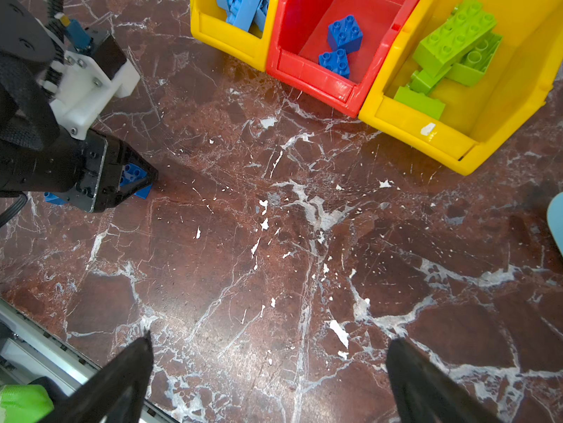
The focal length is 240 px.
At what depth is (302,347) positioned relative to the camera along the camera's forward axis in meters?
0.25

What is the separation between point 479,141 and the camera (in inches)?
9.38

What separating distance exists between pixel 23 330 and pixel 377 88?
0.50 meters

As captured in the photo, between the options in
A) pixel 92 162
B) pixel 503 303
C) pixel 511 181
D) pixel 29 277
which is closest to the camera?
pixel 92 162

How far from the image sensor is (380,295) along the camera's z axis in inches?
10.01

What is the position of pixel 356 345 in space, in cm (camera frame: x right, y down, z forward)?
(7.5, 12.8, 24.7)

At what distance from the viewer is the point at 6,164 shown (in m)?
0.15

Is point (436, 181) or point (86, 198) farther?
point (436, 181)

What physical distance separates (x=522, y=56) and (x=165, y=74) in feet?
1.38

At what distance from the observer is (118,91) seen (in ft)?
0.71

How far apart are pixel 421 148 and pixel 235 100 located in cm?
22.8

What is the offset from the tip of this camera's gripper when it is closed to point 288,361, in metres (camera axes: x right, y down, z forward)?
(0.013, 0.096, 0.156)

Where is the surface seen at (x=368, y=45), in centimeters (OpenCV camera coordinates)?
(10.8, -19.5, 30.8)

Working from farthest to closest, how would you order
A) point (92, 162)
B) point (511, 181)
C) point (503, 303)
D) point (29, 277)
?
point (29, 277) > point (511, 181) > point (503, 303) > point (92, 162)

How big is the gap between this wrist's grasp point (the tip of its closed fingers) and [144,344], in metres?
0.04

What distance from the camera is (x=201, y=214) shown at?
290mm

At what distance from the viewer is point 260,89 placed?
12.45 inches

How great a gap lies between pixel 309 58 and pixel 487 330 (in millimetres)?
340

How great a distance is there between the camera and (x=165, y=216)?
29.4cm

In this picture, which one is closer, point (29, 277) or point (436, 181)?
point (436, 181)

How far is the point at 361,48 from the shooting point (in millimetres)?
308

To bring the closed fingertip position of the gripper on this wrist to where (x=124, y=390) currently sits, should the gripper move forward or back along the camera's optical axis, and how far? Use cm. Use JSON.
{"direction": "back", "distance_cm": 2.1}

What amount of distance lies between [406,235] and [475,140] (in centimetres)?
10.7

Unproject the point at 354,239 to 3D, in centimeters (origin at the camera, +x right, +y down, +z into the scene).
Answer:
(7.9, 2.9, 26.8)

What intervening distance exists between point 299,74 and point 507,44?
23.8 centimetres

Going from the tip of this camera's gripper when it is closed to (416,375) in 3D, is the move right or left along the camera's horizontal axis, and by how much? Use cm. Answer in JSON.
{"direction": "right", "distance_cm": 5.0}

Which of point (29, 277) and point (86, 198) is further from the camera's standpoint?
point (29, 277)
